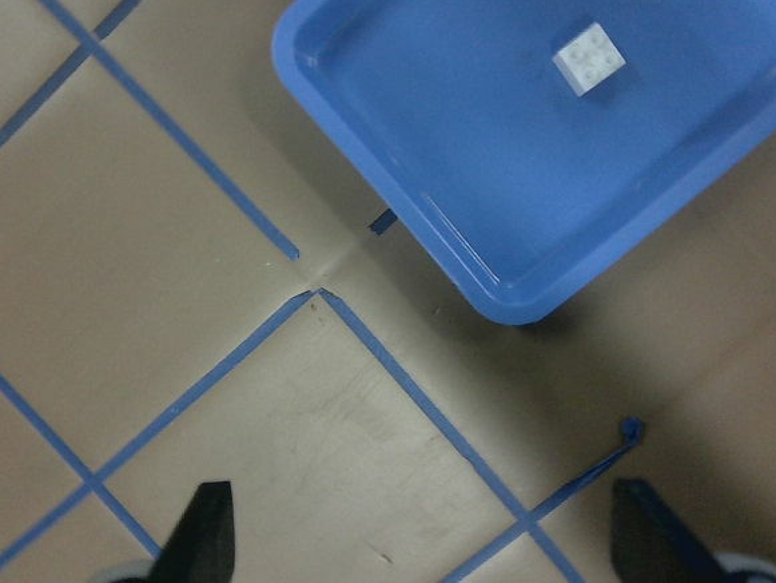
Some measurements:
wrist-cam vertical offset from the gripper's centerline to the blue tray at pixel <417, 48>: up: 18 centimetres
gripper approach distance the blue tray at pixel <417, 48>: 30 centimetres
